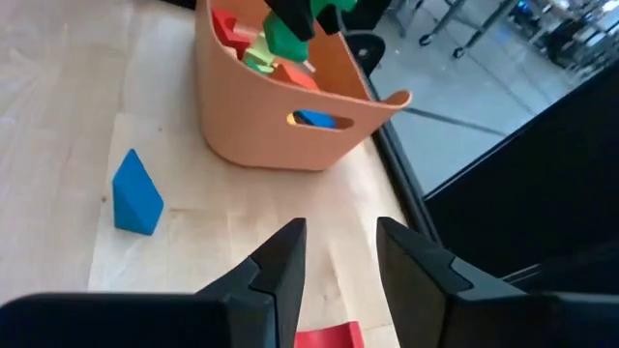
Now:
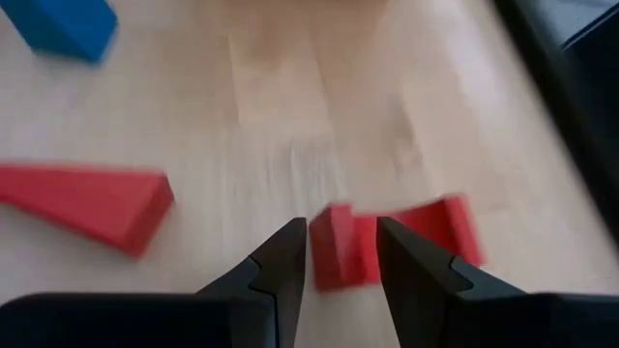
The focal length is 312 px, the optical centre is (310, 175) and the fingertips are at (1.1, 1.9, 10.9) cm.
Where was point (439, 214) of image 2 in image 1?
[346, 333]
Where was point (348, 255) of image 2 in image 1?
out of view
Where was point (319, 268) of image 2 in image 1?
out of view
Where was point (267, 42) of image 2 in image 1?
[249, 211]
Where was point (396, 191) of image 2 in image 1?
[323, 315]
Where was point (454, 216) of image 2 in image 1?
[353, 336]
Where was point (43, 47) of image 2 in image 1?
[121, 228]
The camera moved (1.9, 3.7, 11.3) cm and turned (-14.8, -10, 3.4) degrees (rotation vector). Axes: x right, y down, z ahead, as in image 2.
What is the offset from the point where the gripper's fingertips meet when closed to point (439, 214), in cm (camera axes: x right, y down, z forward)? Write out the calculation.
Match in image 1: (346, 333)
Lens distortion: small
Corrected for the turn = (346, 333) rotated by (14.8, 10, -3.4) degrees = (404, 242)
Disparity in x = 404 - 439 = -35 px
Pixels from centre = 404 - 310 = 94 px
Depth = (focal length * move right - pixels from centre * move ahead) / disparity = (312 * 1.9 - 94 * 11.3) / (-35) = (592.8 - 1062.2) / (-35) = -469.4 / (-35) = 13.4 cm
Right of the camera = (x - centre x) * depth / focal length = (439 - 310) * 13.4 / 312 = 5.5 cm
Down from the camera = (y - centre y) * depth / focal length = (214 - 175) * 13.4 / 312 = 1.7 cm
Offset = (right, down, depth) - fingertips = (5.5, 1.7, 13.4) - (1.1, 1.9, 10.9) = (4.4, -0.2, 2.5) cm
Would closing now pinch that exact spot? no
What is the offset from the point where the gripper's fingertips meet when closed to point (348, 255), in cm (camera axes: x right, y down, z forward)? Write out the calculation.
Match in image 1: out of view, so can't triangulate
Estimated depth ≈ 10.9 cm
Right of the camera = (x - centre x) * depth / focal length = (348 - 310) * 10.9 / 312 = 1.3 cm
Down from the camera = (y - centre y) * depth / focal length = (255 - 175) * 10.9 / 312 = 2.8 cm
Offset = (right, down, depth) - fingertips = (1.3, 2.8, 10.9) - (1.1, 1.9, 10.9) = (0.2, 0.9, 0.0) cm
Would closing now pinch that exact spot? yes
